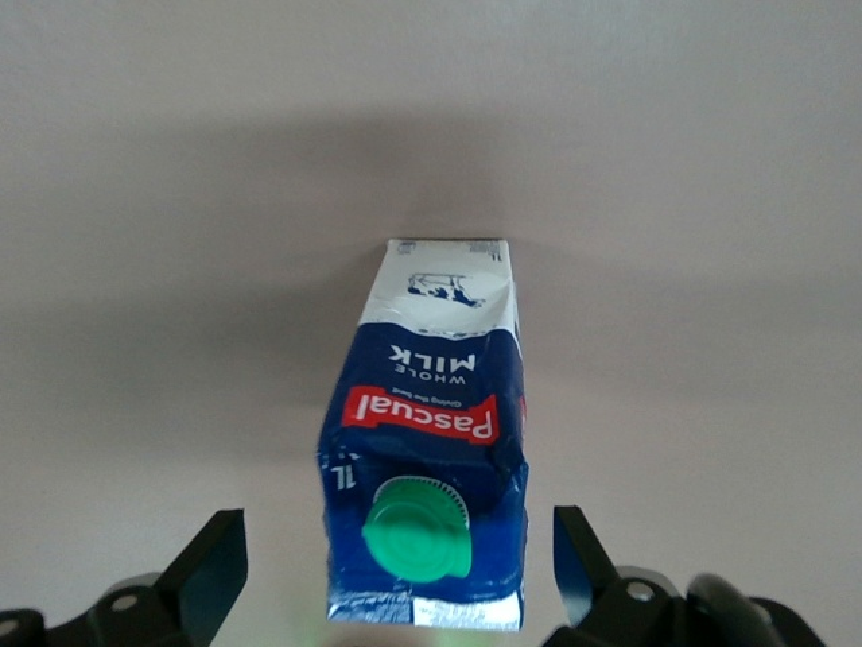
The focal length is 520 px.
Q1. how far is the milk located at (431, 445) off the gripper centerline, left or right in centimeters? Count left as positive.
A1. -1

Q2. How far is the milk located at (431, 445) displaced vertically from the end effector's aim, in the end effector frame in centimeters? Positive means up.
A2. 2

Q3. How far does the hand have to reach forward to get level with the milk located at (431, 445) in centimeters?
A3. 1

